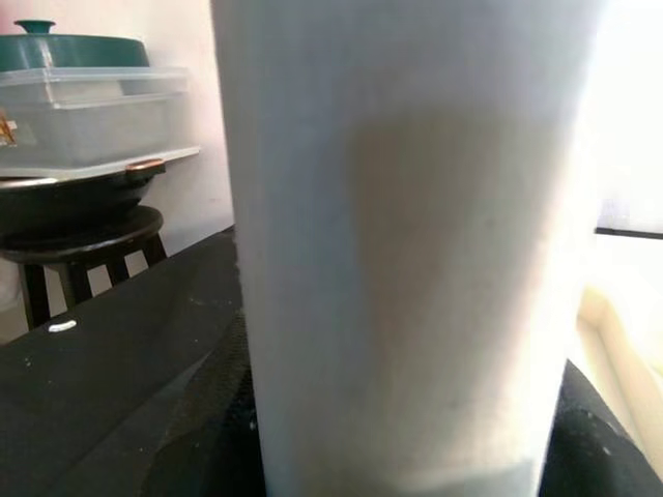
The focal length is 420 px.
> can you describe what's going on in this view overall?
a big, blurry whitish object fills the middle of the view, very close to the camera. on the left there's a dark surface, with a dark stool behind it holding a black pan, clear plastic containers and something green on top. the right side is very bright and washed out.
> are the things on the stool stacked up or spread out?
they're stacked up on top of each other.
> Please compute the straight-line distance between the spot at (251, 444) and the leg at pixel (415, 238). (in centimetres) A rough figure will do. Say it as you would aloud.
four centimetres
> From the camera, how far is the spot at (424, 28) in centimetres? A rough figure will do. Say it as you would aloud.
four centimetres
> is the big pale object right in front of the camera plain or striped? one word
plain
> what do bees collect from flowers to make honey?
nectar
